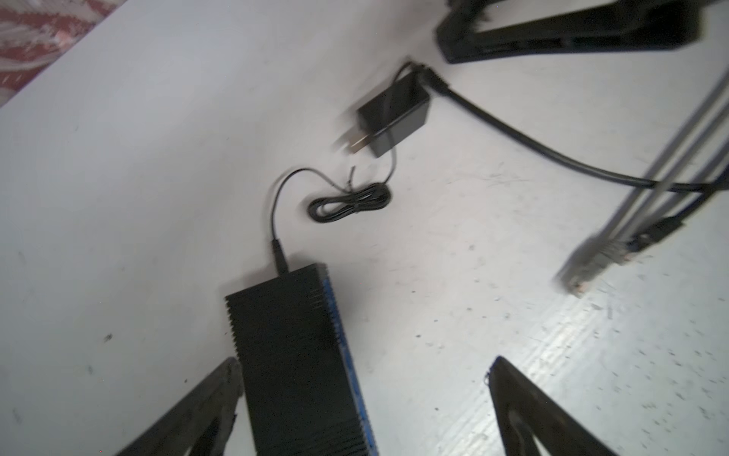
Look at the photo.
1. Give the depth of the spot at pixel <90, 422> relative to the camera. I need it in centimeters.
18.9cm
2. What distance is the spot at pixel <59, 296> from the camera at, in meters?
0.211m
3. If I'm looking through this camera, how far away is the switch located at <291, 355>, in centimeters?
16.0cm
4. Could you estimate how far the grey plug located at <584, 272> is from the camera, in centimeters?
17.3cm
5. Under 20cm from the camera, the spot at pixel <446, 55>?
yes
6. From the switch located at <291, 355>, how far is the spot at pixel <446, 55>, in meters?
0.176m
